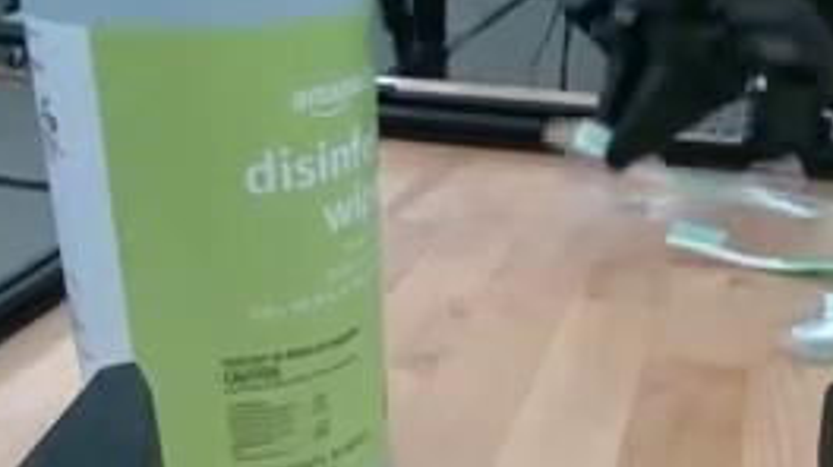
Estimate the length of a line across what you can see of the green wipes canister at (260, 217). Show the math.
Actual span ~ 9.6 cm
Opposite edges: (58, 226), (376, 212)
Span in the image = sqrt((376 - 58)**2 + (226 - 212)**2) = 318 px
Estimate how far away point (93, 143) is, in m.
0.291
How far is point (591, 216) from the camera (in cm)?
64.7
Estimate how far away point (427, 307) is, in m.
0.531
